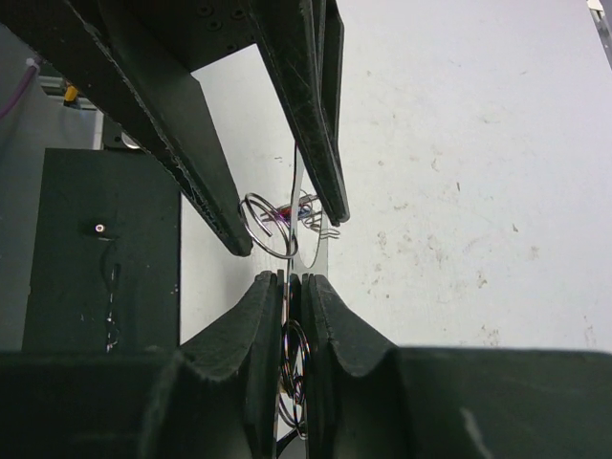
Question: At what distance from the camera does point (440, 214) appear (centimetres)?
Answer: approx. 51.9 centimetres

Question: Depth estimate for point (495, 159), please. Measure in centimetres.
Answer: approx. 57.3 centimetres

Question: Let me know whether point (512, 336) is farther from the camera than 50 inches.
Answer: no

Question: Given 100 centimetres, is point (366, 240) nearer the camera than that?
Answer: yes

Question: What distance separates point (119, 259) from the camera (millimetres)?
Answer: approx. 400 millimetres

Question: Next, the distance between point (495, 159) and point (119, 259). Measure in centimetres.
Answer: approx. 49.2 centimetres

